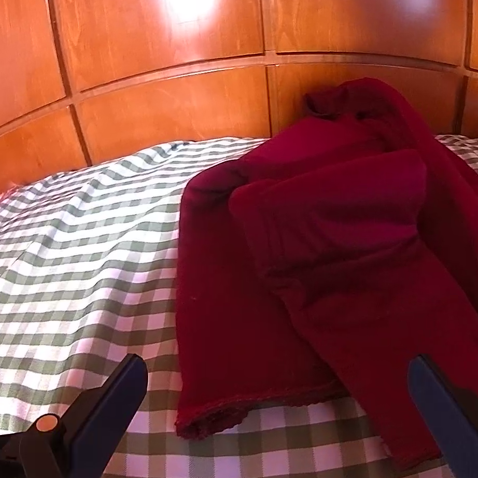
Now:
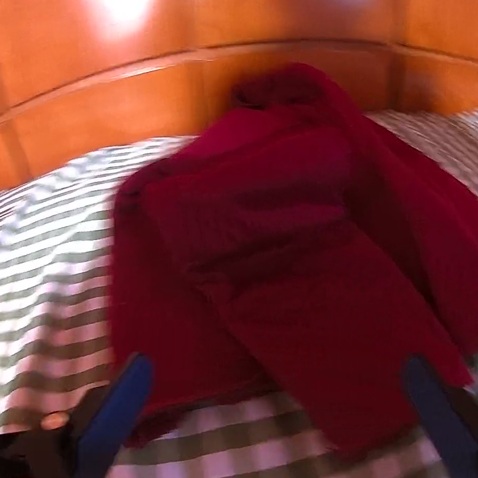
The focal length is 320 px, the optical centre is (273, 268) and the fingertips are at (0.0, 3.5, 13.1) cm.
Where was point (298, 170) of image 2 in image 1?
[379, 188]
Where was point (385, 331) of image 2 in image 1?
[447, 351]
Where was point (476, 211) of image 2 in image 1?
out of view
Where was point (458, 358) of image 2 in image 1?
out of view
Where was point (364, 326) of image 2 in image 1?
[429, 344]
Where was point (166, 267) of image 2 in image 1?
[238, 267]
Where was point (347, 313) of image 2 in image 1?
[413, 330]
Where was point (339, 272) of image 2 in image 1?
[409, 290]
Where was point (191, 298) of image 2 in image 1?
[263, 300]
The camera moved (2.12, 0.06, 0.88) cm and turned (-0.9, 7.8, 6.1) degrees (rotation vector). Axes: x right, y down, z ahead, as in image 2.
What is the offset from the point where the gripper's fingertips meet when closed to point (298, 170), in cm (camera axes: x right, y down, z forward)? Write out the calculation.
Match in image 1: (379, 188)
Lens distortion: too large to triangulate
Depth by eye ≈ 21.1 cm
Right of the camera ≈ 1.7 cm
Down from the camera ≈ -6.7 cm
From the fingertips = (right, down, depth) - fingertips = (1.7, -6.7, 21.1) - (0.0, 3.5, 13.1) = (1.7, -10.2, 8.0) cm
Would the fingertips close on that exact spot? no
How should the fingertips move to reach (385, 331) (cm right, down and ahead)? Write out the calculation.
Match in image 1: (447, 351)
Lens distortion: too large to triangulate
Depth by eye ≈ 17.9 cm
Right of the camera ≈ 6.6 cm
Down from the camera ≈ 3.7 cm
From the fingertips = (right, down, depth) - fingertips = (6.6, 3.7, 17.9) - (0.0, 3.5, 13.1) = (6.6, 0.2, 4.8) cm
Would the fingertips close on that exact spot? no
